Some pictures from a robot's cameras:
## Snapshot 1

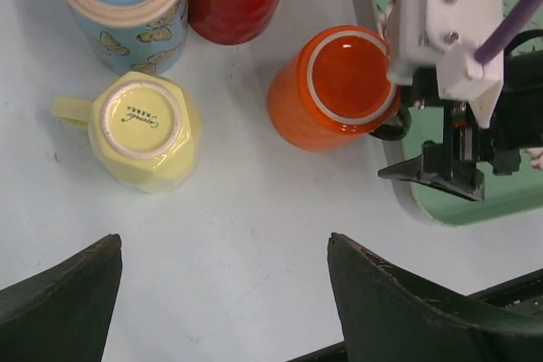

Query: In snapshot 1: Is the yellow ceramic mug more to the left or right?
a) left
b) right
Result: a) left
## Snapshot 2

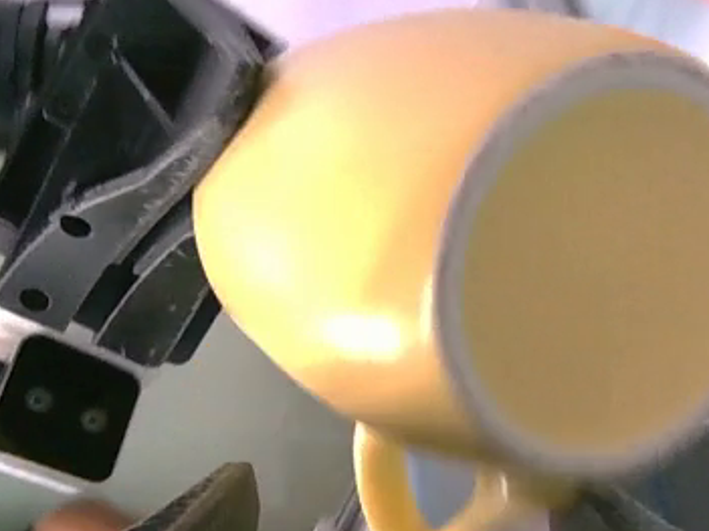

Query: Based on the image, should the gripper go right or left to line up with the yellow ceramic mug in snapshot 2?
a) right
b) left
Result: a) right
